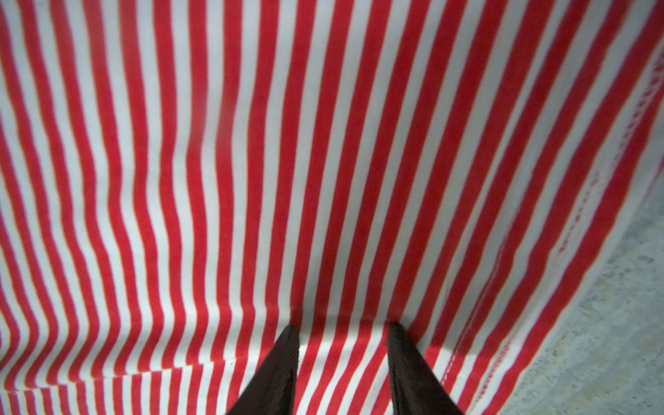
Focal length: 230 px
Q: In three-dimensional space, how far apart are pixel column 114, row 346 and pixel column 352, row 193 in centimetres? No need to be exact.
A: 12 cm.
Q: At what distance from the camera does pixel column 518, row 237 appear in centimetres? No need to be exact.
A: 8 cm.
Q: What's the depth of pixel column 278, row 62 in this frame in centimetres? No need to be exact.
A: 7 cm.
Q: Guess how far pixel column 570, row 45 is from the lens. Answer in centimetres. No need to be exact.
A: 7 cm.
